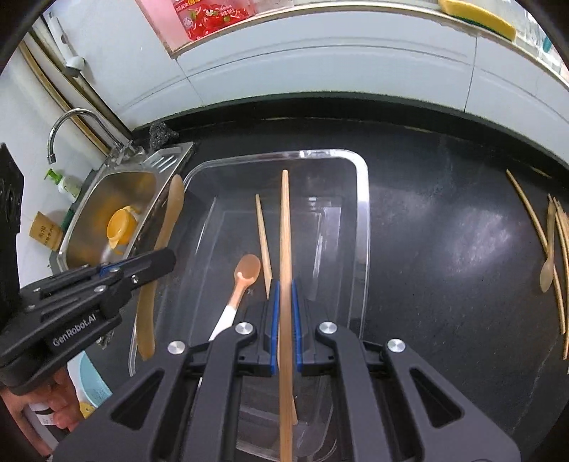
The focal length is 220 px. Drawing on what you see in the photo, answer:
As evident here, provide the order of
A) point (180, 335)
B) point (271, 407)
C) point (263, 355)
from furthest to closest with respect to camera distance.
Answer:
1. point (180, 335)
2. point (271, 407)
3. point (263, 355)

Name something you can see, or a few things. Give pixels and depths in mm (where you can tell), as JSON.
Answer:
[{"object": "wooden spoon", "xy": [547, 277]}, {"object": "wooden chopstick", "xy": [284, 220], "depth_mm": 146}, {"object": "clear plastic bin", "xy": [362, 198]}, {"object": "steel sink", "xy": [117, 192], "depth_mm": 518}, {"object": "pink-and-white spoon", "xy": [242, 280], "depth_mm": 199}, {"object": "spatula", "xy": [166, 220], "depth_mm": 143}]

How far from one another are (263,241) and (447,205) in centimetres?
20.2

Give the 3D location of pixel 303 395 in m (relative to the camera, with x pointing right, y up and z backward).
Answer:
(0.015, -0.138, -0.146)

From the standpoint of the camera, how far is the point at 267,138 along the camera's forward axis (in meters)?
0.305

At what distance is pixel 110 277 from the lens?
87 mm

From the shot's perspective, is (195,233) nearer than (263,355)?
No

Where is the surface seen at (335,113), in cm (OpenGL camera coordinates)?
(7.2, 17.6, -27.9)

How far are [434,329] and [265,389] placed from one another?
0.157 meters

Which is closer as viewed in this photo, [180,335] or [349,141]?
[180,335]

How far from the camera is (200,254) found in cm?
23.9

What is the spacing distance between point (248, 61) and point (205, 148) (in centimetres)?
16.7

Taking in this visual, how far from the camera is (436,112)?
0.672ft

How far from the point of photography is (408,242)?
0.604 feet

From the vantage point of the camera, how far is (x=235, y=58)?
242 mm

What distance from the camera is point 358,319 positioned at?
0.423 ft

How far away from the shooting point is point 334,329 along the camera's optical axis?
0.253 ft

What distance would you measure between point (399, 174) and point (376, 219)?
6.8 centimetres
